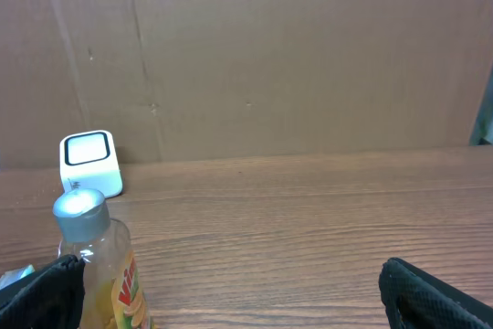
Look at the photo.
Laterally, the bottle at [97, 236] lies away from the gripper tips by 3.6 in to the left.
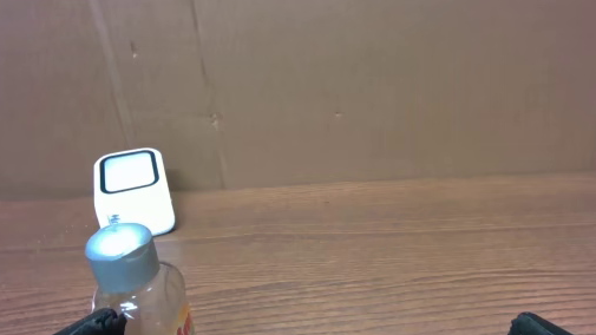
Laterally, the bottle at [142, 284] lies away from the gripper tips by 3.6 in to the left.
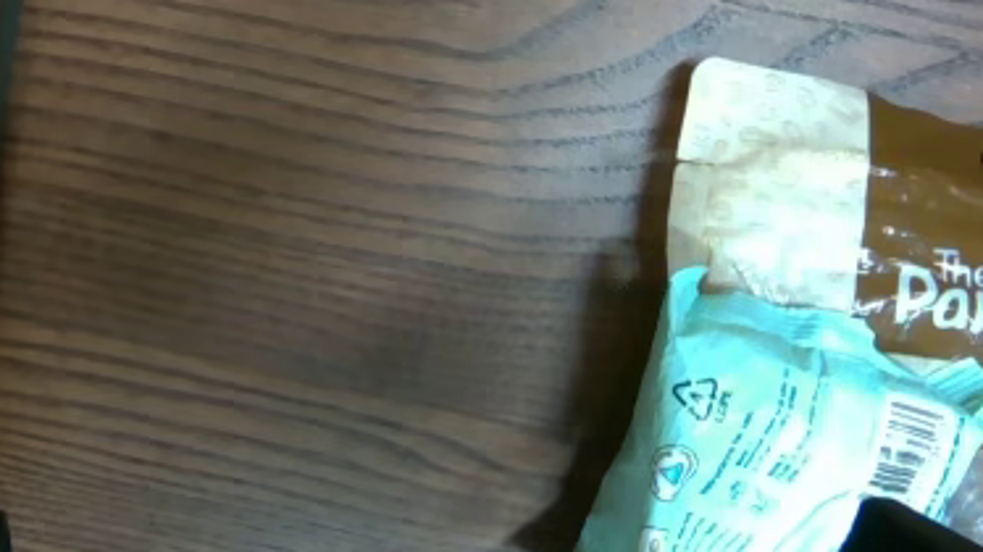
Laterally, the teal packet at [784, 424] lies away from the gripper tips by 3.2 in to the right.
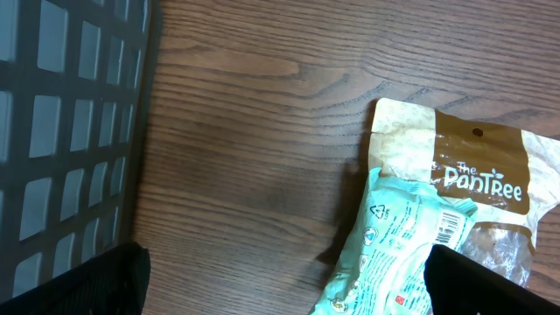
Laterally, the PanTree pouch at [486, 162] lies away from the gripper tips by 5.7 in to the right.
